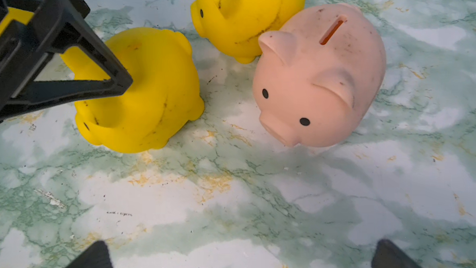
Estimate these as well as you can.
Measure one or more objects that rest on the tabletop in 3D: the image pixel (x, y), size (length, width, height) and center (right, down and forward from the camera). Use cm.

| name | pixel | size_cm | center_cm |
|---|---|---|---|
| pink piggy bank | [316, 77] | [10.3, 8.0, 10.7] | [6.6, -3.5, 23.1] |

